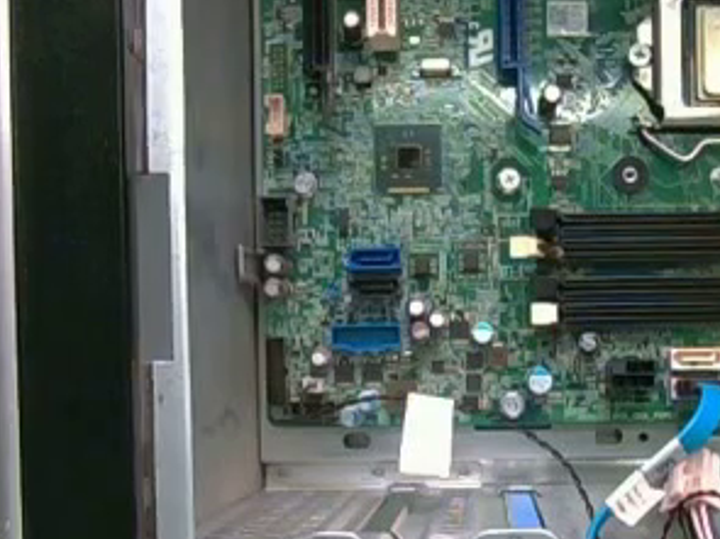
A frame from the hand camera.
Q1. Tell which is farther away: pixel x=418, y=418 or pixel x=464, y=118.
A1. Comparing pixel x=464, y=118 and pixel x=418, y=418, the more distant object is pixel x=464, y=118.

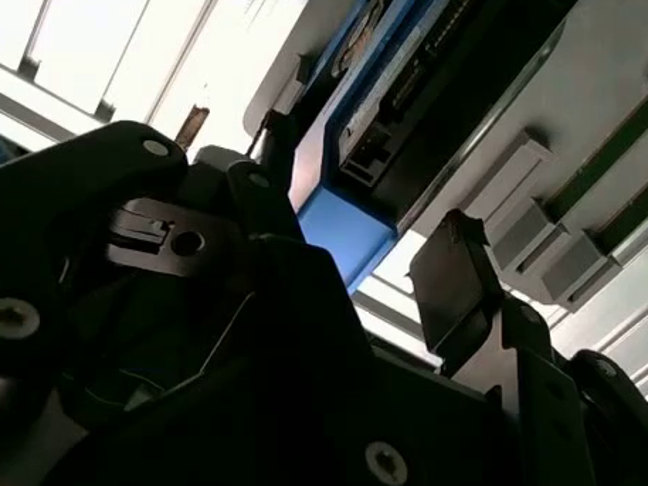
Q2. Tell which is farther away: pixel x=532, y=376 or pixel x=645, y=235.
A2. Comparing pixel x=645, y=235 and pixel x=532, y=376, the more distant object is pixel x=645, y=235.

